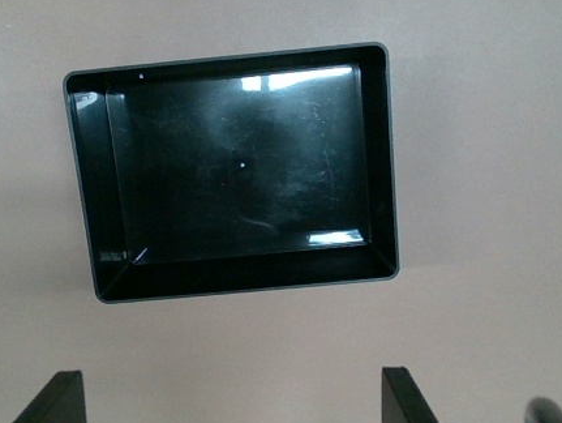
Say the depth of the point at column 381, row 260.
567 mm.

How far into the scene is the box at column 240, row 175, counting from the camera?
607 mm.

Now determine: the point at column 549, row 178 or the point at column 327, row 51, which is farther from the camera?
The point at column 549, row 178.

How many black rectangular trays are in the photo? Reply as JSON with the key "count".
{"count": 1}

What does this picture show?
An empty black rectangular tray sits on a plain light beige surface, with dark gripper fingers visible at the bottom edge.

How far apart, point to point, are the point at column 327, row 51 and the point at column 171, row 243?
297 mm.

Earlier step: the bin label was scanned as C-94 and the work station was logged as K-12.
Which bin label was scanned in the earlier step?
C-94

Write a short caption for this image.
A shiny, empty container seen from above by a robot's camera.

